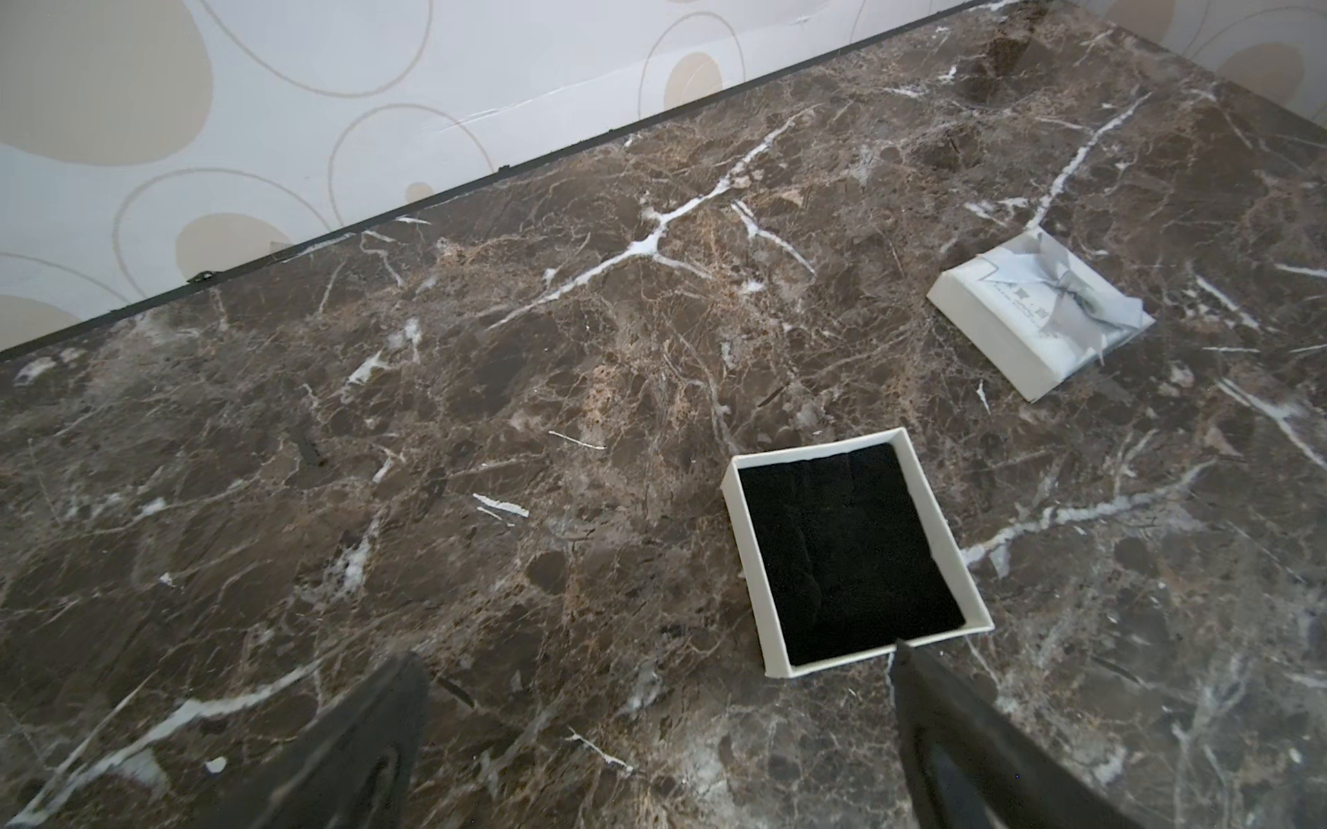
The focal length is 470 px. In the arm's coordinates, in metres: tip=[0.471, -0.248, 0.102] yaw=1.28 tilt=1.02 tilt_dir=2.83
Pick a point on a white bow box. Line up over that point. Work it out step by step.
White bow box: pixel (1025, 298)
Spot straight below the gripper: (652, 692)
Offset right in the picture ≈ 0.187 m
Offset up in the picture ≈ 0.163 m
Picture right, in the arm's axes = (cos(yaw), sin(yaw)) = (cos(1.28), sin(1.28)) = (0.287, 0.958)
Picture up, in the arm's axes = (-sin(yaw), cos(yaw)) = (-0.958, 0.287)
Move = offset right · picture right + offset up · picture up = 0.187 · (0.287, 0.958) + 0.163 · (-0.958, 0.287) = (-0.102, 0.226) m
Target = tip + move = (0.471, -0.248) + (-0.102, 0.226) = (0.369, -0.022) m
Distance to move = √((-0.102)² + 0.226²) = 0.248 m
Lined up already (within 0.02 m)? 0.248 ≥ 0.02, so no
